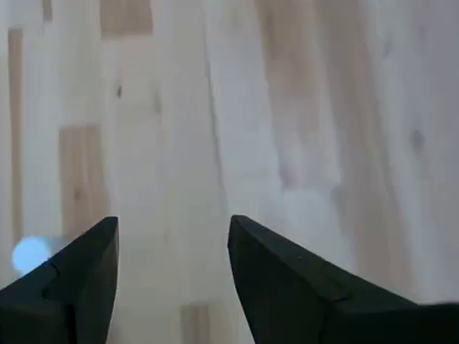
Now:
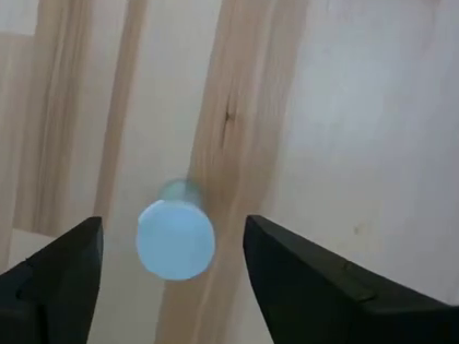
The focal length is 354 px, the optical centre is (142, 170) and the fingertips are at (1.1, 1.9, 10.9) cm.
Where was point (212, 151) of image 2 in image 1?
[72, 217]
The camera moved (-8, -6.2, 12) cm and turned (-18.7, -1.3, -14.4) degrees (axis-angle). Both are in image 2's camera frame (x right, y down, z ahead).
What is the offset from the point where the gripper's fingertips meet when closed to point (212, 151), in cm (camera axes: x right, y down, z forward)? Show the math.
Match in image 1: (72, 217)
Lens distortion: small
Without the rotation = (72, 217) rotated by (18.7, 1.3, 14.4) degrees = (84, 83)
Disparity in x = 84 - 212 = -128 px
Pixels from centre = 84 - 142 = -58 px
Depth = (focal length · move right - pixels from centre · move ahead) / disparity = (354 · (-8) - (-58) · 12) / (-128) = (-2832 - (-696)) / (-128) = -2136 / (-128) = 16.7 cm
Right of the camera = (x - centre x) · depth / focal length = (212 - 142) · 16.7 / 354 = 3.3 cm
Down from the camera = (y - centre y) · depth / focal length = (151 - 170) · 16.7 / 354 = -0.9 cm
Offset = (right, down, depth) - fingertips = (3.3, -0.9, 16.7) - (1.1, 1.9, 10.9) = (2.2, -2.8, 5.8) cm
Would closing now pinch that exact spot? no
